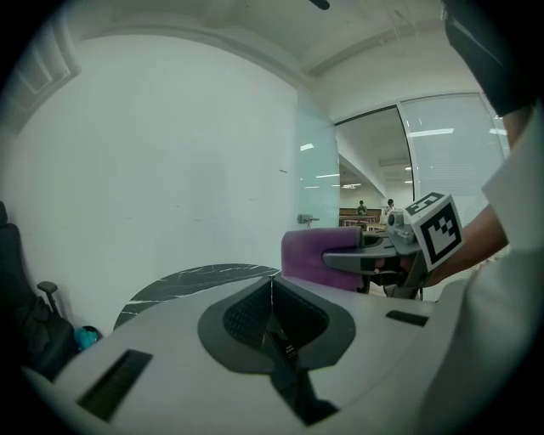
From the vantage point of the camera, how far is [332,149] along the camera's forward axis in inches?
59.30

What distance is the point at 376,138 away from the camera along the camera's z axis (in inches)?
81.45

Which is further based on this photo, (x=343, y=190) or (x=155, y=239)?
(x=343, y=190)

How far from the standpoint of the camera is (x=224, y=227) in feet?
2.606

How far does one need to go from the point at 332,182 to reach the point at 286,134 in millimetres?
839

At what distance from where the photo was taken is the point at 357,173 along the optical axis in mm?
2971

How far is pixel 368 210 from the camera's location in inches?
150.49

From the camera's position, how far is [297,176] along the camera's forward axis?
115.7cm

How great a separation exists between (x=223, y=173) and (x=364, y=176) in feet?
12.257

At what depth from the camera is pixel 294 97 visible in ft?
3.655

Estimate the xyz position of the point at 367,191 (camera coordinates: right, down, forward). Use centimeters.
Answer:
(350.4, -88.2, 399.8)

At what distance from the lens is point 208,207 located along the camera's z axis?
2.410ft

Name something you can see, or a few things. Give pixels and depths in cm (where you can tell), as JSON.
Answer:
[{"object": "table", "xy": [192, 279], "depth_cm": 54.5}, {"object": "cloth", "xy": [317, 257]}]

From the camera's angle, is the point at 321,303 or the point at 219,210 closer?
the point at 321,303

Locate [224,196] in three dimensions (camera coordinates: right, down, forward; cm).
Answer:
(-29.7, -12.2, 79.0)

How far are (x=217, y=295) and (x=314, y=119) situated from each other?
1.805m

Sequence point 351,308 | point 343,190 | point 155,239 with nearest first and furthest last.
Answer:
point 351,308 → point 155,239 → point 343,190

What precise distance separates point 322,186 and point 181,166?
1.326 metres
